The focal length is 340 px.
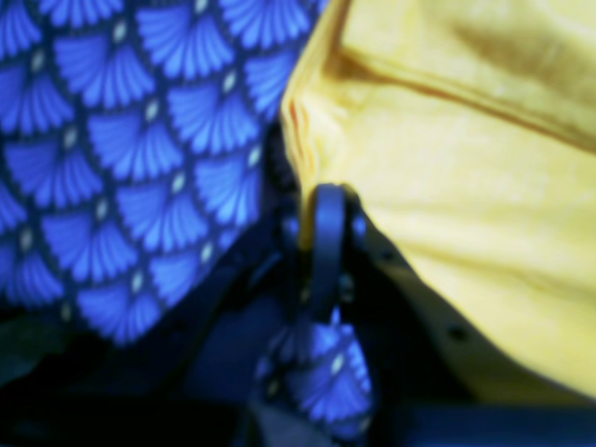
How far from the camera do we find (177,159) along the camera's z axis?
0.118 meters

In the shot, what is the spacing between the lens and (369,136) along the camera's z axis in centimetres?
12.6

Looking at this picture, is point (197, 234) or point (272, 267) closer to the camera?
point (272, 267)

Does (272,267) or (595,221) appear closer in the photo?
(272,267)

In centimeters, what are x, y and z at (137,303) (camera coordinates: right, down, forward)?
(-5.7, 2.9, 12.2)

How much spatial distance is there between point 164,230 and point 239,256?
1.88 inches

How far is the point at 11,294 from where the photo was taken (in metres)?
0.122

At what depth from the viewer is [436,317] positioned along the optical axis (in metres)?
0.064

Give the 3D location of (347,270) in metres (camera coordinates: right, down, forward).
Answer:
(0.015, 0.014, 0.099)

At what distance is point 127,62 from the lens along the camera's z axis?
11.5cm

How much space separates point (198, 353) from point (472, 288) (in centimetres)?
11.2

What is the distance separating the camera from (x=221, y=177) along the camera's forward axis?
119 millimetres

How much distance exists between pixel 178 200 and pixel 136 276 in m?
0.031

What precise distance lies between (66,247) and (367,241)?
0.104 meters

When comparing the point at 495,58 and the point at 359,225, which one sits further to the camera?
the point at 495,58

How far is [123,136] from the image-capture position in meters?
0.118

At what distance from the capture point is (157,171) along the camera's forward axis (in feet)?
0.389

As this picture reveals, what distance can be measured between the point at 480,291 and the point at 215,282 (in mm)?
107

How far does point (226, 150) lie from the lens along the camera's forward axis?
118mm

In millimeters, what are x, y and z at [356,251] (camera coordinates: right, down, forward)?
(16, 8, 92)

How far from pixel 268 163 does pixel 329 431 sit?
10.3 centimetres
